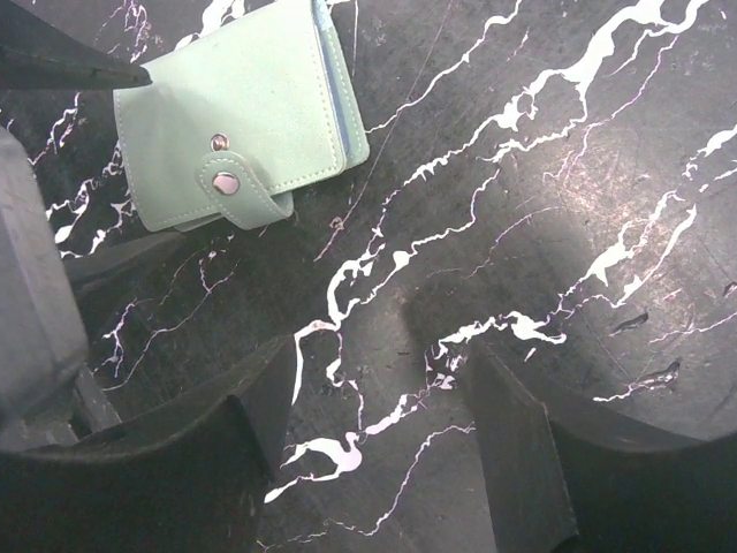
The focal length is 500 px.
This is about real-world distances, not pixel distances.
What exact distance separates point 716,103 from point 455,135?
0.090 meters

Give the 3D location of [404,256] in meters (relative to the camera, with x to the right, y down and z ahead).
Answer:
(0.015, -0.008, 0.206)

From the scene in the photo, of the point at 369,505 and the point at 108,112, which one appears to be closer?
the point at 369,505

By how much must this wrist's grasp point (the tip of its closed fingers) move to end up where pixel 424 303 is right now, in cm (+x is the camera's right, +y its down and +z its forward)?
(1.9, -0.9, 5.6)

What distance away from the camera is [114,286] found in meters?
0.175

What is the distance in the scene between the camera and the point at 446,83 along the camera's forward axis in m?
0.196

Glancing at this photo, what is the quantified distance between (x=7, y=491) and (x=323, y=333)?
0.593 ft

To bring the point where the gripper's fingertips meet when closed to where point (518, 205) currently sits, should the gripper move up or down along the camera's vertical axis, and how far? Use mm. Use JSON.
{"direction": "up", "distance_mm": 48}

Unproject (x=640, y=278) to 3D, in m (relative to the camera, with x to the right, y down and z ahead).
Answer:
(0.098, 0.001, 0.176)

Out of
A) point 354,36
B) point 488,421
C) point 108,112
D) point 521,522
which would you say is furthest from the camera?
point 108,112

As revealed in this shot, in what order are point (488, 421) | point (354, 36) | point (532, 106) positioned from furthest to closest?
point (354, 36), point (532, 106), point (488, 421)

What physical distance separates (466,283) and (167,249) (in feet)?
0.402

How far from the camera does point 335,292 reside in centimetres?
21.8

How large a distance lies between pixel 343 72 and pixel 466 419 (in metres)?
0.151

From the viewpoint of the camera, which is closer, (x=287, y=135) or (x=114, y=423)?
(x=287, y=135)

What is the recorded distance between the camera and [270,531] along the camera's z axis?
0.239 meters

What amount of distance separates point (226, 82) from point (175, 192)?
0.052 meters

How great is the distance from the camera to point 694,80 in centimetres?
16.6

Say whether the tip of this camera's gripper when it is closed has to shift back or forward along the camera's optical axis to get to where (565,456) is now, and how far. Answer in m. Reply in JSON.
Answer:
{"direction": "back", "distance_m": 0.080}

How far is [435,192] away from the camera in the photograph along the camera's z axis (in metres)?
0.200

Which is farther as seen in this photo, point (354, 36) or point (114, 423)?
point (114, 423)

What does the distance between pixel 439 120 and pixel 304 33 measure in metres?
0.061

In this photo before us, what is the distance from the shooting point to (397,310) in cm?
20.9

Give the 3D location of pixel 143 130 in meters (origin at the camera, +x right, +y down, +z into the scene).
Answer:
(-0.099, -0.064, 0.224)

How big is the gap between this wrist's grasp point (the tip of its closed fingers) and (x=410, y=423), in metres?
0.075

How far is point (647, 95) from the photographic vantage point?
17.1 cm

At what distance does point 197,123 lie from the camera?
213 millimetres
